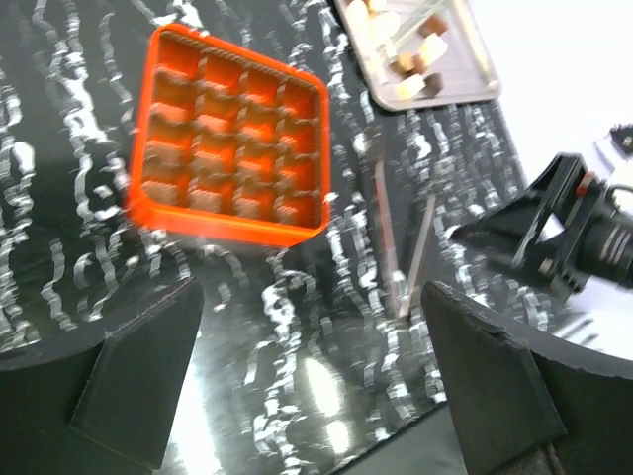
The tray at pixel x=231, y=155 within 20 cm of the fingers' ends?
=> No.
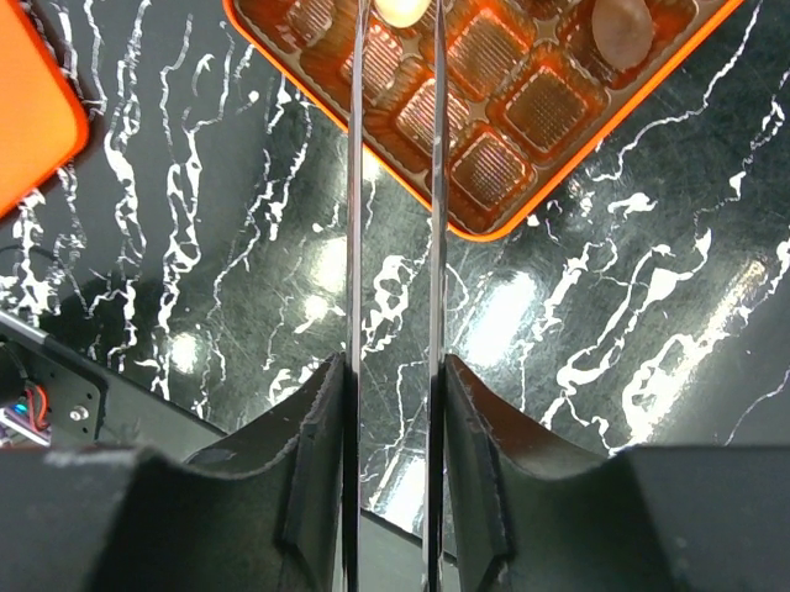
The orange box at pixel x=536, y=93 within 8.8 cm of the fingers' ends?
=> No.
